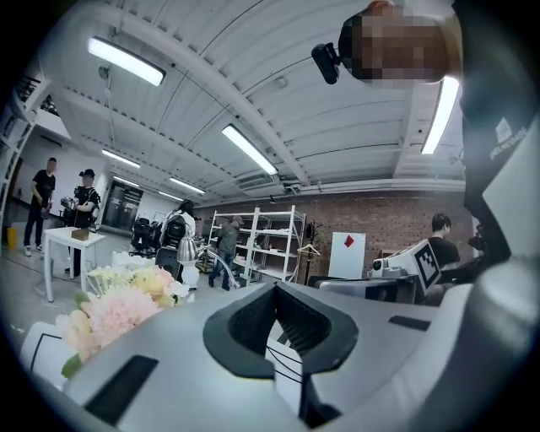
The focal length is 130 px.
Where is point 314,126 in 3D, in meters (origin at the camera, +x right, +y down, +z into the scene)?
(0.625, -1.368, 1.614)

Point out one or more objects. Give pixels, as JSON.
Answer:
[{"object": "flowers", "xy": [117, 305]}]

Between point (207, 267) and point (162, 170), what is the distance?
3.537 meters

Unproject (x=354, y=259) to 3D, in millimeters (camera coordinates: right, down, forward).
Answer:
(1271, 640, 1717)

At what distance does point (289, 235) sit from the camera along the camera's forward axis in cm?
241.7

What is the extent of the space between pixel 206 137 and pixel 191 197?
12.266 ft

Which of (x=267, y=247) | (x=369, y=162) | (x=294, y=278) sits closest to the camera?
(x=369, y=162)

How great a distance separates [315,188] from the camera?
2.669 metres

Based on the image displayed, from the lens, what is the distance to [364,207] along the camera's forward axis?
2.324 m

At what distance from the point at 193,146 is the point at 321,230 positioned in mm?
3400

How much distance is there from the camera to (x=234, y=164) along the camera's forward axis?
290.8 cm

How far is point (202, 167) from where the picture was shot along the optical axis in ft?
9.768

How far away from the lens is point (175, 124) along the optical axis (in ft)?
5.523

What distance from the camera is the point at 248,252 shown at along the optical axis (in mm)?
2863

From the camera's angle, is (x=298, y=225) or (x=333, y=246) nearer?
(x=333, y=246)

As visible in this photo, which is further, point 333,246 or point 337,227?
point 337,227

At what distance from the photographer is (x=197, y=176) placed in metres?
3.679

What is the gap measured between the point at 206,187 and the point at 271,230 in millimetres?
3234
